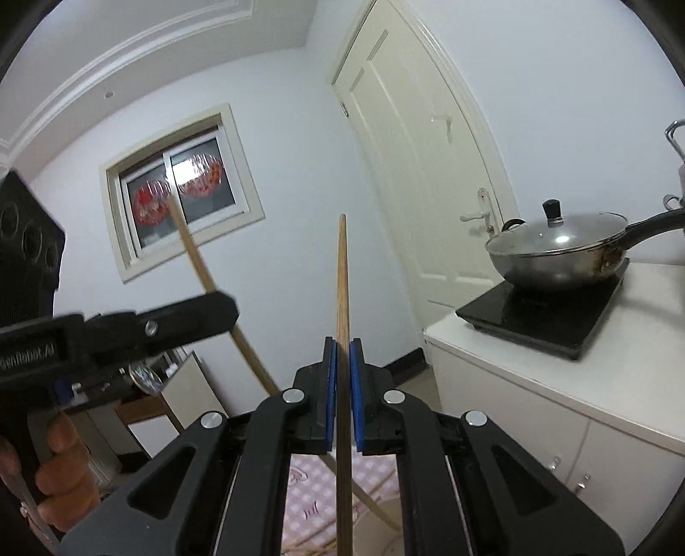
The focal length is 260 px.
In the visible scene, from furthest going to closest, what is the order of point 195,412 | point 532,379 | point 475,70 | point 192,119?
point 192,119, point 195,412, point 475,70, point 532,379

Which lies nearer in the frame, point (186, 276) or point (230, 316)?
point (230, 316)

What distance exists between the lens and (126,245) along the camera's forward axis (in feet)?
4.318

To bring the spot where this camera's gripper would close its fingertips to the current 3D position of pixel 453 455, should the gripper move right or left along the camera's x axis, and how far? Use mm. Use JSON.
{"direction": "right", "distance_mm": 32}

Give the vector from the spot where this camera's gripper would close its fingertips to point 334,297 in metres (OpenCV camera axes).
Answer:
(-0.039, 0.075, 1.461)

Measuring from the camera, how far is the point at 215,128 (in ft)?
4.687

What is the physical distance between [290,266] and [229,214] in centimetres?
50.9

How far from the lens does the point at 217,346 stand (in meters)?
1.428

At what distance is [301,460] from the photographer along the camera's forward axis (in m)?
0.371

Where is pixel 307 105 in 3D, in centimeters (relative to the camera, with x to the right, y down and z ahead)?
(-22.1, -114.0, 146.5)

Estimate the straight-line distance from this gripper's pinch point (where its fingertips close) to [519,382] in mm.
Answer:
318

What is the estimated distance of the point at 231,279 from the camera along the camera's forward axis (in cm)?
144.5

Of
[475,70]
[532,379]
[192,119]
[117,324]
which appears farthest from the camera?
[192,119]

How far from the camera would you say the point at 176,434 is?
0.807 metres

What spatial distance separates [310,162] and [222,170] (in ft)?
1.864

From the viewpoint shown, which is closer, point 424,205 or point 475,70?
point 475,70

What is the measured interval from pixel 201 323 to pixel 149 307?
1671 mm

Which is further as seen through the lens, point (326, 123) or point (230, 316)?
point (326, 123)

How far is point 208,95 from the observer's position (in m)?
1.308

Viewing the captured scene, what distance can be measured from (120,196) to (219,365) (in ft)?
4.443

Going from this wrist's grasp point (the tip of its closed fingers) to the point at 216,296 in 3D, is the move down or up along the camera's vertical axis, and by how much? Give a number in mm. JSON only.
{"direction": "up", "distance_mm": 29}

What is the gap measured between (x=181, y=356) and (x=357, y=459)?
1.428 m

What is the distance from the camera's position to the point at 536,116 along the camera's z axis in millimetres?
460

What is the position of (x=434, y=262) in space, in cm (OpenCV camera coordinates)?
(47.1, -8.3, 127.5)

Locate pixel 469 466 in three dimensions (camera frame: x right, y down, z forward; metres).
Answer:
(0.034, 0.049, 0.051)

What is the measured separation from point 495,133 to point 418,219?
0.653 metres

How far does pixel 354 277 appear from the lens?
1611 mm
